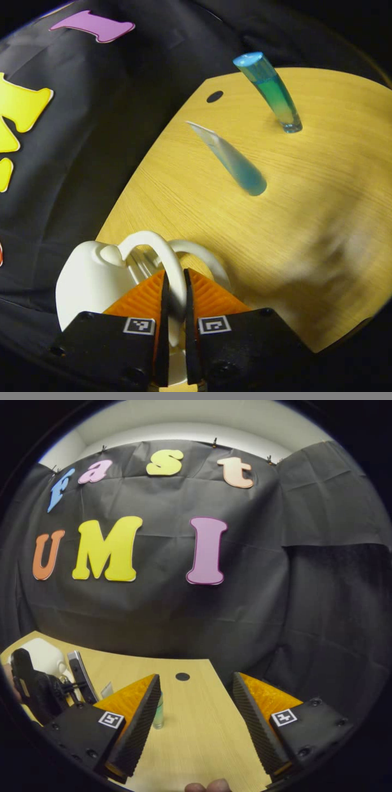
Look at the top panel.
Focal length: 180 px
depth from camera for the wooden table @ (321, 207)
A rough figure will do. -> 0.14 m
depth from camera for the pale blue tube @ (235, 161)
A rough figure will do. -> 0.14 m
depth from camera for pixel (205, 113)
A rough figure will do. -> 0.35 m
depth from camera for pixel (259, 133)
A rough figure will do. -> 0.23 m
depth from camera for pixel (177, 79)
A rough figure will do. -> 0.40 m
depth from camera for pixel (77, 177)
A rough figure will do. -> 0.36 m
